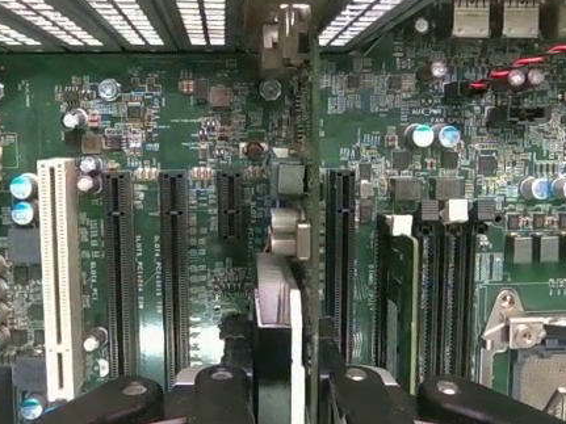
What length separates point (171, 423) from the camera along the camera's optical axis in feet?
0.323

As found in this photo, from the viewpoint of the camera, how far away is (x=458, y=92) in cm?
18.4

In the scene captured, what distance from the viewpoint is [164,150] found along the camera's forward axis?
0.611 ft

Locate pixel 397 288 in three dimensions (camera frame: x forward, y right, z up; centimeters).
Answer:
(18.6, 4.0, -2.6)

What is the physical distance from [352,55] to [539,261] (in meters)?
0.107

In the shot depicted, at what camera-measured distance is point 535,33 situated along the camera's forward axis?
179 millimetres

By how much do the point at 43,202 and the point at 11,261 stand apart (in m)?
0.031

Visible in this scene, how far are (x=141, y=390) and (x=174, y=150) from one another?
0.104 meters

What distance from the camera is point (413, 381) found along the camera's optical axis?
17.7 centimetres

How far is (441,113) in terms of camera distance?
19.6 centimetres

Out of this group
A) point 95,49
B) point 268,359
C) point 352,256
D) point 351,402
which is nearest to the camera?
point 351,402

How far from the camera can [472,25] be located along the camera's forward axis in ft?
0.579

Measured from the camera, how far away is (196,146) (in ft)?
0.615

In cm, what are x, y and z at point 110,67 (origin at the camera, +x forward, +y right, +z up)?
(18.0, -6.2, 5.2)

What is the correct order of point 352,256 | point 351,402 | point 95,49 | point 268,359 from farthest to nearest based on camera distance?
1. point 352,256
2. point 95,49
3. point 268,359
4. point 351,402

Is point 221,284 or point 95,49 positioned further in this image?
point 221,284

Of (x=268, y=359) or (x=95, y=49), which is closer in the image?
(x=268, y=359)

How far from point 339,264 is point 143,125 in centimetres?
8.8

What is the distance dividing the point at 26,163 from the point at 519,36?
0.180 metres

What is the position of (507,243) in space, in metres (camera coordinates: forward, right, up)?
(0.206, 0.087, -0.012)

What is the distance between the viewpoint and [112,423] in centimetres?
9.2

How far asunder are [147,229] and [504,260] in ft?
0.452

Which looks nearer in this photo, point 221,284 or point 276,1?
point 276,1
